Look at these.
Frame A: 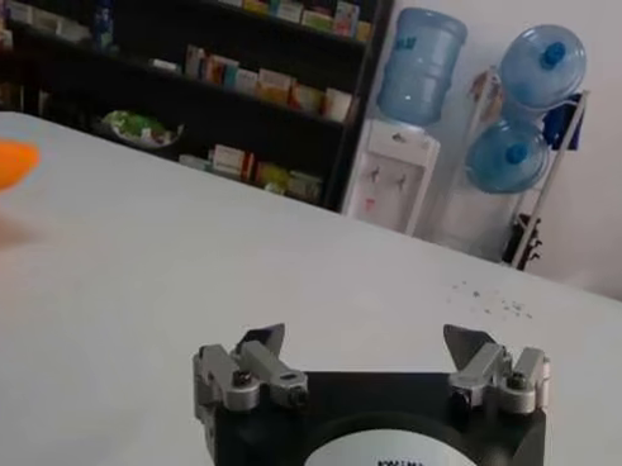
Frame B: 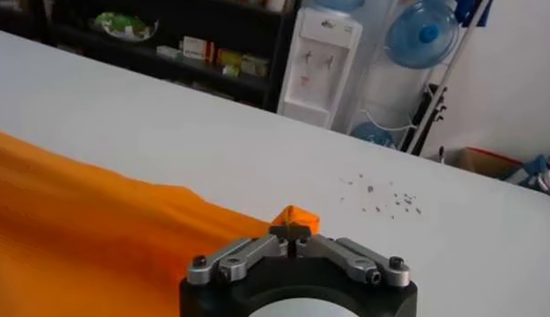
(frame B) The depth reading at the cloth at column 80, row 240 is 0.9 feet.
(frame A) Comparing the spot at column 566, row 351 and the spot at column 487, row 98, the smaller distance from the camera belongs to the spot at column 566, row 351.
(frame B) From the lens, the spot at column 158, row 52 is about 5.7 feet away.
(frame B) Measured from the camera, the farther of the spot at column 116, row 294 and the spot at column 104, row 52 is the spot at column 104, row 52.
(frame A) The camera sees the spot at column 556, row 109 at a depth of 4.7 feet.
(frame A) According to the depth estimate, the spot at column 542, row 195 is 4.9 feet from the camera.
